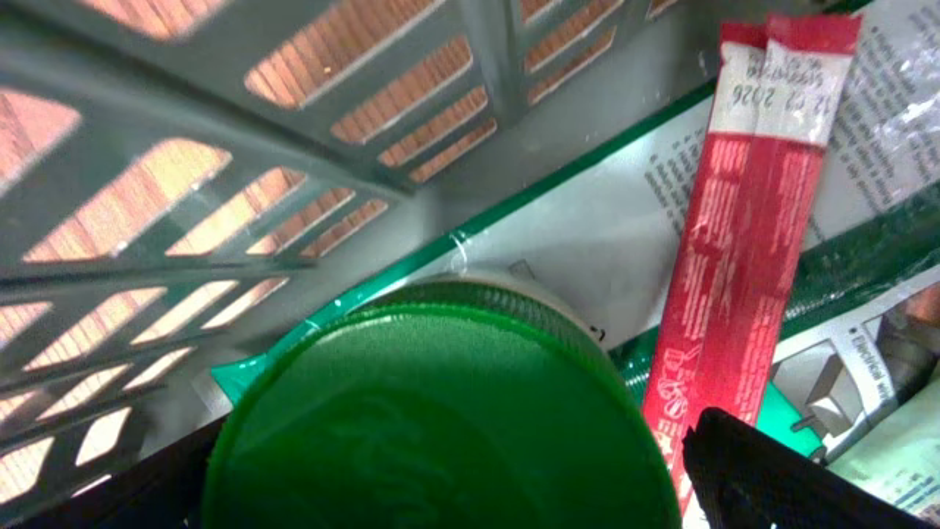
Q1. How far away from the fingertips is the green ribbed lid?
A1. I'd put it at 39 mm.

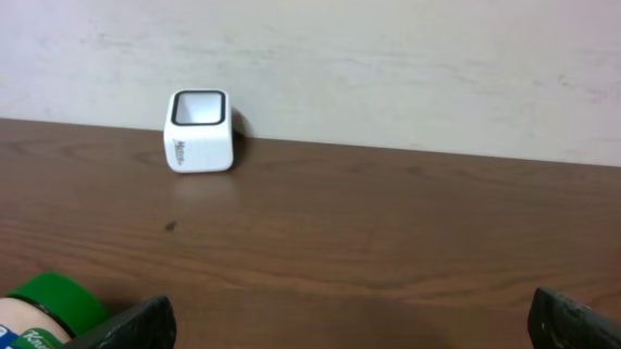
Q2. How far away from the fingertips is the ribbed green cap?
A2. I'd put it at 225 mm.

